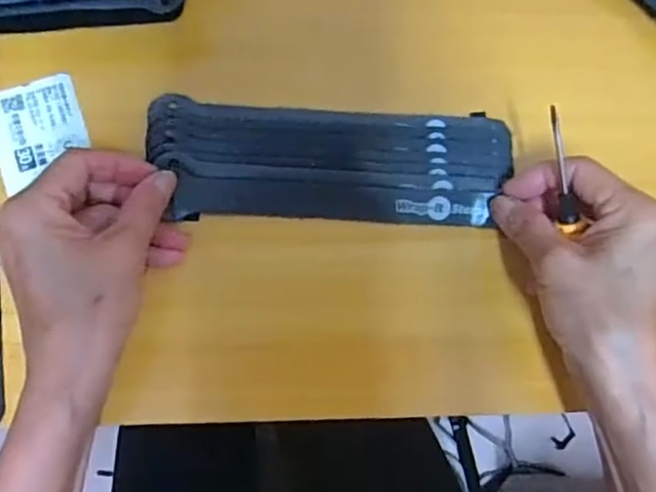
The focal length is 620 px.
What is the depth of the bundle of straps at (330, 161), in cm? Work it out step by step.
Endpoints: (146, 156), (513, 163)
Real span ≈ 20.3 cm
Span in the image = √((513 - 146)² + (163 - 156)²) = 367 px
Distance = focal length × real span / span in the image = 620 × 20.3 / 367 = 34.3 cm
